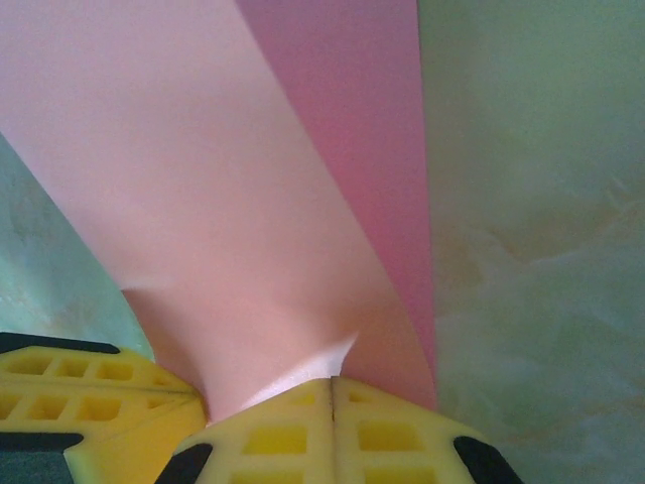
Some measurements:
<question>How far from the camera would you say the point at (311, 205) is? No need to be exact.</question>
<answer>8 centimeters</answer>
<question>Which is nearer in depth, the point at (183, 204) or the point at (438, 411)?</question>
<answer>The point at (438, 411)</answer>
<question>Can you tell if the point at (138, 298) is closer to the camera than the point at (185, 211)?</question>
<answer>No</answer>
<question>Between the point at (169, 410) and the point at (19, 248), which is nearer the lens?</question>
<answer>The point at (169, 410)</answer>
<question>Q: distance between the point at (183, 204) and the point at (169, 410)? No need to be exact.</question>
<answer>6 centimeters</answer>
